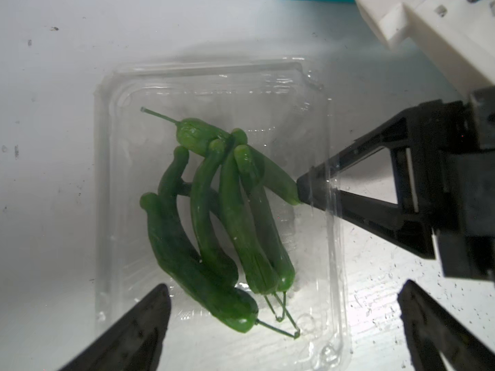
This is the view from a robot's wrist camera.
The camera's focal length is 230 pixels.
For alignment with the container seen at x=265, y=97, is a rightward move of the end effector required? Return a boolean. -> False
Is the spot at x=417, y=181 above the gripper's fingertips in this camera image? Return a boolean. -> True
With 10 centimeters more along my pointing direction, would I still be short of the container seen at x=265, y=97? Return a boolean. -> True
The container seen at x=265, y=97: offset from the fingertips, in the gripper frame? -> Left: 1.4 centimeters / up: 4.5 centimeters / forward: 14.7 centimeters
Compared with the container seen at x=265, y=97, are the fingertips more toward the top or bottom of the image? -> Bottom
